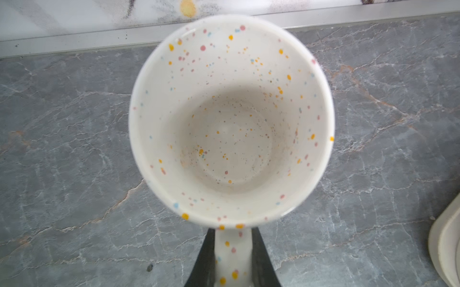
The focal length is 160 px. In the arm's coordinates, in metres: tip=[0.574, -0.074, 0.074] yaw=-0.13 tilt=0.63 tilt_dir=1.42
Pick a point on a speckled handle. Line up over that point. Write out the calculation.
Speckled handle: pixel (235, 263)
Going straight down, the gripper lands at: (233, 232)
Error right in the picture ≈ 0.000 m
Error up in the picture ≈ -0.002 m
Picture right, in the arm's axes = (cos(yaw), sin(yaw)) = (cos(-0.13), sin(-0.13)) = (0.992, -0.130)
Picture up, in the arm's axes = (-sin(yaw), cos(yaw)) = (0.130, 0.992)
Move = error right * picture right + error up * picture up = 0.000 * (0.992, -0.130) + (-0.002) * (0.130, 0.992) = (0.000, -0.002) m
Goal = tip + move = (0.574, -0.074) + (0.000, -0.002) = (0.574, -0.076) m
Length of the move = sqrt(0.000^2 + (-0.002)^2) = 0.002 m
Lined up to begin with (within 0.02 m)? 0.002 < 0.02, so yes
